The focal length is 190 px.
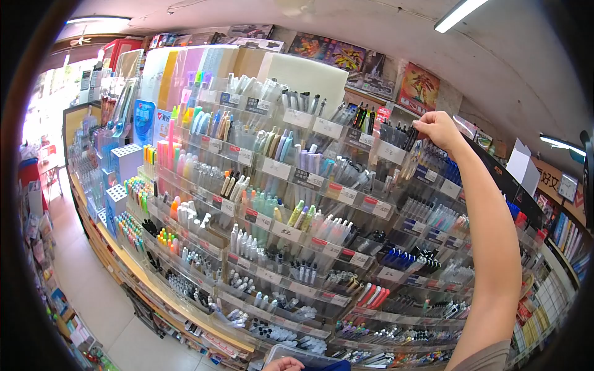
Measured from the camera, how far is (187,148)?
40.5cm

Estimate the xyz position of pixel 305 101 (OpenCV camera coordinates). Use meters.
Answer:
(-0.007, -0.170, 0.357)

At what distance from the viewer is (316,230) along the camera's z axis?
1.147 feet

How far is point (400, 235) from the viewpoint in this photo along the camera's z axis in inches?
14.26

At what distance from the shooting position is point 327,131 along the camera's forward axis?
35.5 cm

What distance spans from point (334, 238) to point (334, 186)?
0.095m

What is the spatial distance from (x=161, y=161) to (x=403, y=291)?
27.25 inches

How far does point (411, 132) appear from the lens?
321mm

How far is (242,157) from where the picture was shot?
0.365m

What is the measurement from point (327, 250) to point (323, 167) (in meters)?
0.161

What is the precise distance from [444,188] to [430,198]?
41mm

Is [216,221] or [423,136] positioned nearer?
[423,136]

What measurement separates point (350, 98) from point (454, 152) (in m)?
1.844

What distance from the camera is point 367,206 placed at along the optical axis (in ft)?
1.140

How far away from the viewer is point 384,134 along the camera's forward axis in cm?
34.5

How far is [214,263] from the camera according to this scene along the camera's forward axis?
1.330 ft

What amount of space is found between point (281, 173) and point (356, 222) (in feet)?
0.583

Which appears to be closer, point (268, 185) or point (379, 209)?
point (379, 209)

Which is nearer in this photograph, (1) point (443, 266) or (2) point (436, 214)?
(2) point (436, 214)

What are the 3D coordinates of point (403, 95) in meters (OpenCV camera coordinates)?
(0.914, -0.871, 1.519)

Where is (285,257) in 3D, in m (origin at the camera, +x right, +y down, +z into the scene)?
(-0.052, 0.159, 0.404)
